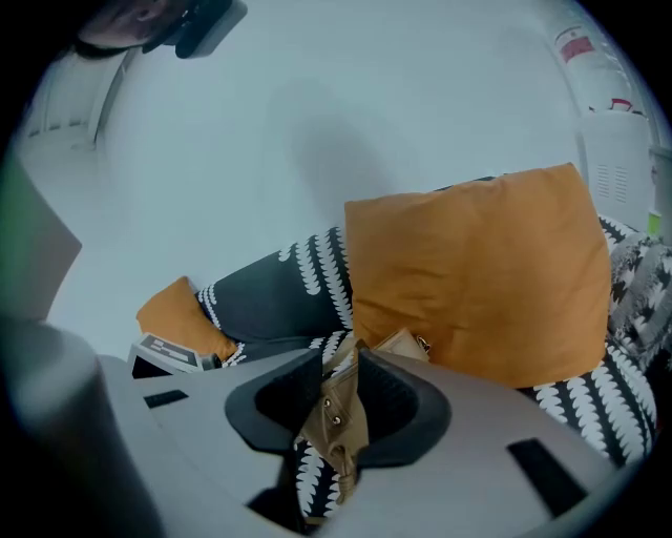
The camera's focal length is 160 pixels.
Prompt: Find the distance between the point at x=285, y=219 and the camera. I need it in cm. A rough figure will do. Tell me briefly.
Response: 52 centimeters from the camera.

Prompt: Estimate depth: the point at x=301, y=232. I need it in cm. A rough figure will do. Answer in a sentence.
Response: The point at x=301, y=232 sits about 53 centimeters away.

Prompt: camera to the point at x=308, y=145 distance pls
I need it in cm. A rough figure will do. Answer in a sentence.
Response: Its depth is about 41 centimeters.

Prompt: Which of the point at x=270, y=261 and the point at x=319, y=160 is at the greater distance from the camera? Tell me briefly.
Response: The point at x=270, y=261, I'd say.

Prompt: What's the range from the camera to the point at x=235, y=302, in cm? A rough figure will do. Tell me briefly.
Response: Approximately 61 centimeters.

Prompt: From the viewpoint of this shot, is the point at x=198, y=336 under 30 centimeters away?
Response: no

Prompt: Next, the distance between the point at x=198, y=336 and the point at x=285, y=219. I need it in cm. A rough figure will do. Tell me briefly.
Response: About 68 centimeters, straight-line.

